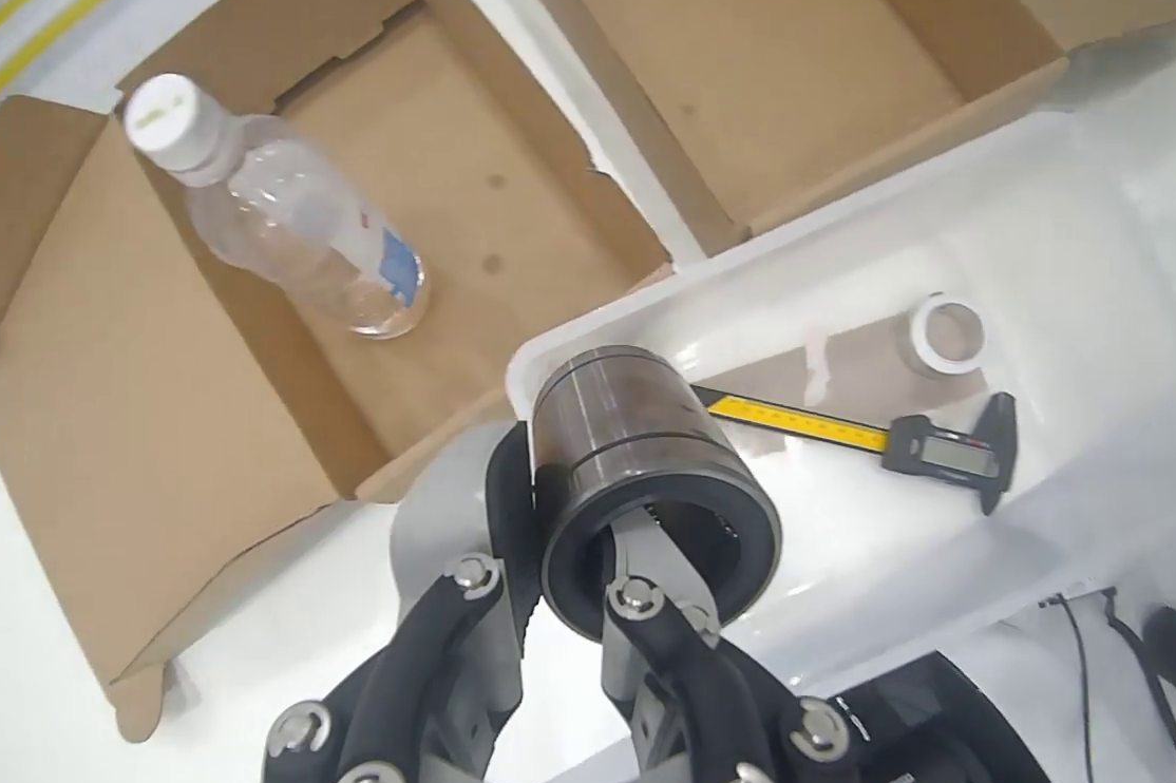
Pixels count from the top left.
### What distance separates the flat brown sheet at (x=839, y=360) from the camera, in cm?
30.9 cm

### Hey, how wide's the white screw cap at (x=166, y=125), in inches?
1.3 in

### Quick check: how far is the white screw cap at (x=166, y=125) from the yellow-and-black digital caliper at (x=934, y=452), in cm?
38.9 cm

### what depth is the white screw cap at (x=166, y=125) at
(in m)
0.162 m

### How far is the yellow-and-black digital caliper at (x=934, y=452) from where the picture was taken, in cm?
28.5 cm

